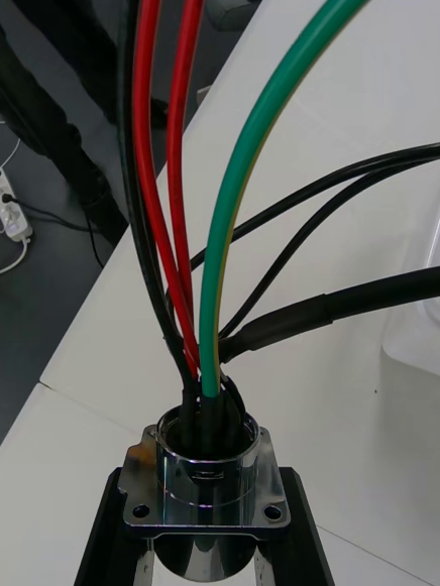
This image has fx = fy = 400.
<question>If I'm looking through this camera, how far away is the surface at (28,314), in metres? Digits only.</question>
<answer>1.149</answer>
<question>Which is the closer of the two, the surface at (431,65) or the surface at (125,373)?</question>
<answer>surface at (125,373)</answer>
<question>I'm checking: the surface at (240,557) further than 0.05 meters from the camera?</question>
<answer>yep</answer>
